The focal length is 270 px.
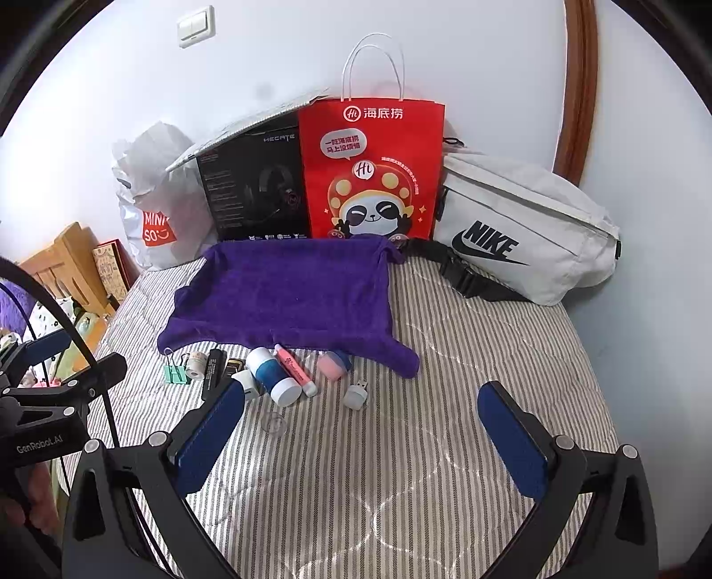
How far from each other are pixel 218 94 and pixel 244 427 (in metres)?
0.612

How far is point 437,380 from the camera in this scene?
323mm

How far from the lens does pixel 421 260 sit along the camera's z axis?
0.494 meters

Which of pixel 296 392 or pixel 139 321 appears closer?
pixel 296 392

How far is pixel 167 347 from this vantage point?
13.79 inches

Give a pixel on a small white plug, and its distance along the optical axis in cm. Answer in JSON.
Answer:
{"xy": [357, 395], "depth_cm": 29.5}

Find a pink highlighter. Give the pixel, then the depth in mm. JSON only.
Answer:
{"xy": [296, 369], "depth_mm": 327}

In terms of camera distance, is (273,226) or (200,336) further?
(273,226)

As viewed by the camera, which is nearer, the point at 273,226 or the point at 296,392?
the point at 296,392

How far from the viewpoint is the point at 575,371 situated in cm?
31.2

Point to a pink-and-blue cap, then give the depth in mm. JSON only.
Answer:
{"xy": [333, 362], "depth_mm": 326}

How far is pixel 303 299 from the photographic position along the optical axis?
0.420 meters

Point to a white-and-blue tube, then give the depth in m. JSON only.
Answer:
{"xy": [271, 373], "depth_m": 0.298}

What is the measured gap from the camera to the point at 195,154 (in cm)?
32.0

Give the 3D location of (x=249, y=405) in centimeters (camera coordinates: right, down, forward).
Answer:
(-13.9, 12.7, 30.3)

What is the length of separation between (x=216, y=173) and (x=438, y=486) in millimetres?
589

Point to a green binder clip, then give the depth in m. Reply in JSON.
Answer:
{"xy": [176, 373], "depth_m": 0.316}

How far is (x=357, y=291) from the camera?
1.398 feet

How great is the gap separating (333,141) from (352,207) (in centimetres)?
12.3

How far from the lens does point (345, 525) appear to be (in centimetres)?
20.5

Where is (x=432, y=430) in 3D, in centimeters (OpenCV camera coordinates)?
(8.0, 14.5, 27.8)

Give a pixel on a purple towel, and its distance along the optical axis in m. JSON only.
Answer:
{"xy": [289, 290], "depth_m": 0.437}

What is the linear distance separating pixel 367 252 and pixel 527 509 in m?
0.451
